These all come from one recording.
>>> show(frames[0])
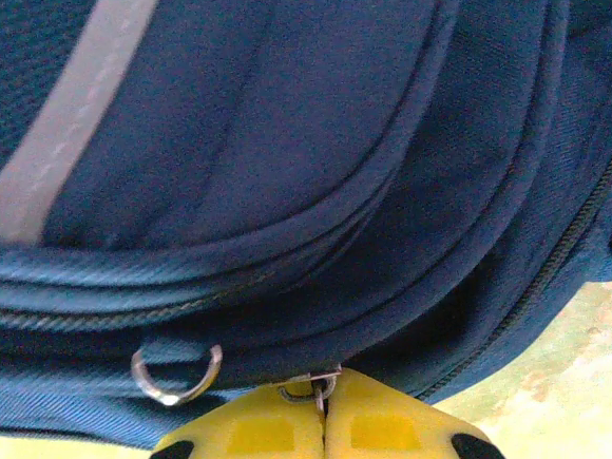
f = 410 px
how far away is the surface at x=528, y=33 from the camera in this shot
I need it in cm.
8.0 cm

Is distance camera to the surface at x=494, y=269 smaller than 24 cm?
yes

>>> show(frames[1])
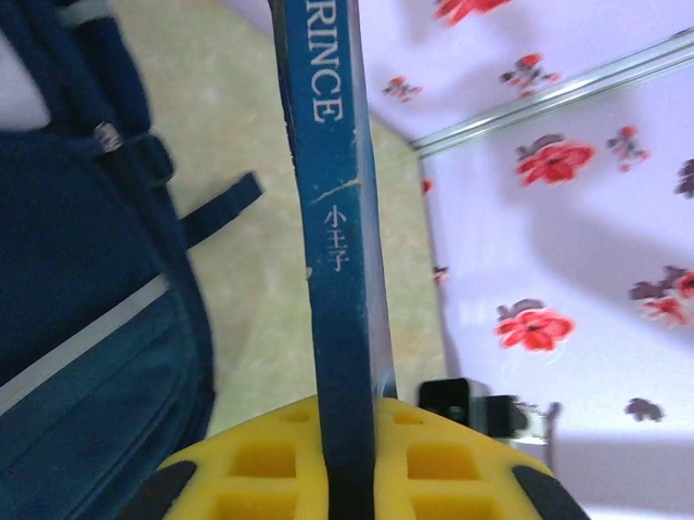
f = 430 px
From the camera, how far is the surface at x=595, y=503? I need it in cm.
61.4 cm

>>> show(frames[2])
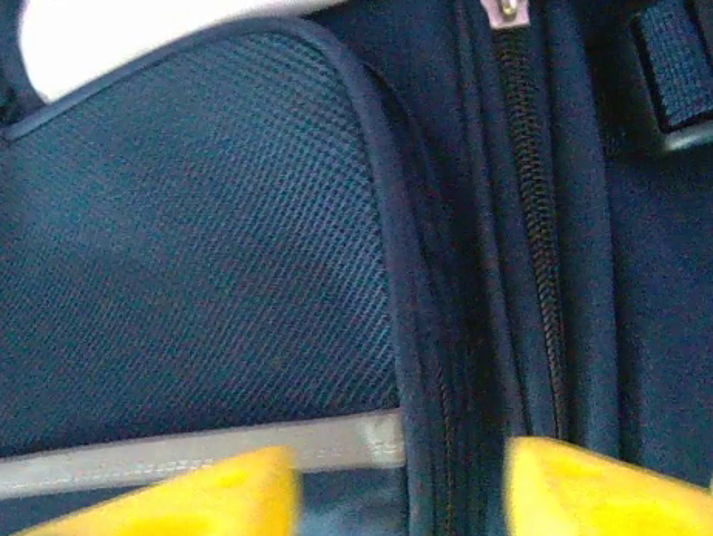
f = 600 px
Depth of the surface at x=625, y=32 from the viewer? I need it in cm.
13.3 cm

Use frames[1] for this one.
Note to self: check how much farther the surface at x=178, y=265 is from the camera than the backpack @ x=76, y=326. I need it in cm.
5.6 cm

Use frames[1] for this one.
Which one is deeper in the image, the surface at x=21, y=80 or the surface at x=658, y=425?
the surface at x=658, y=425

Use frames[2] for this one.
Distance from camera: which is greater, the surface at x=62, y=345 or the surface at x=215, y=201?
the surface at x=62, y=345

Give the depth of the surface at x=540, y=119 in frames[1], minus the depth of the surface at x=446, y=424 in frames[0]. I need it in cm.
64.9 cm

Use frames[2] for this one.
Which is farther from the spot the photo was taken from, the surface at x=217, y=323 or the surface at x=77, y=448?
the surface at x=77, y=448

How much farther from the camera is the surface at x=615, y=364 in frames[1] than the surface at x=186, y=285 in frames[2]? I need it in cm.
47.6 cm

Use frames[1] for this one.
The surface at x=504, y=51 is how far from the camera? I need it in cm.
58.5 cm

